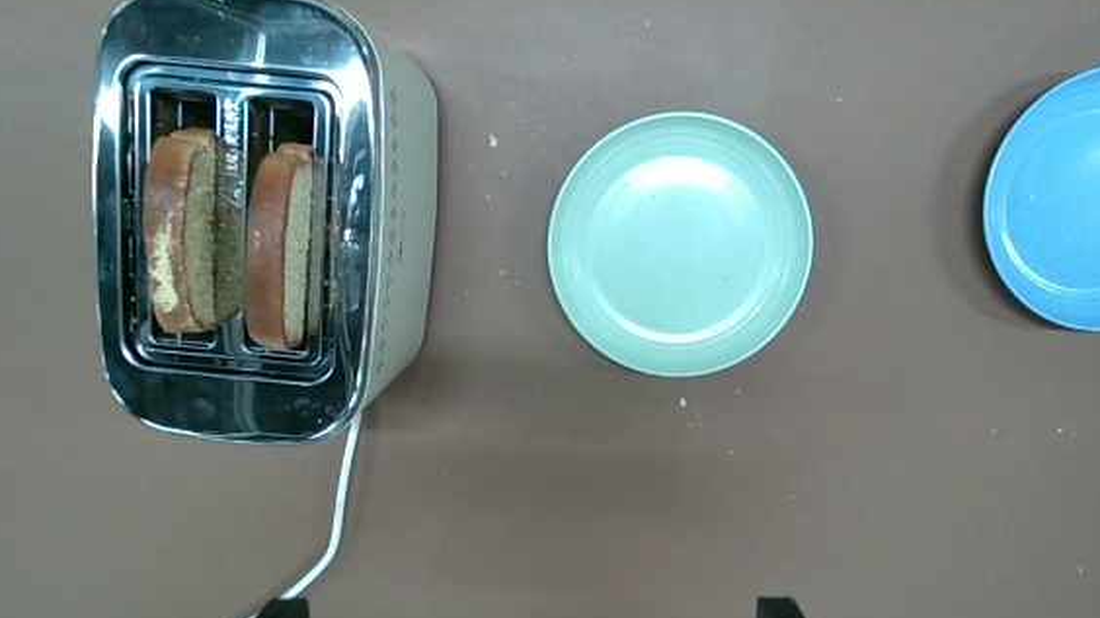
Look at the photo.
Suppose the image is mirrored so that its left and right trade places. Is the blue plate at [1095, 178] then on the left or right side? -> Left
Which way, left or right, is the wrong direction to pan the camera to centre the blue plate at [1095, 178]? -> Left
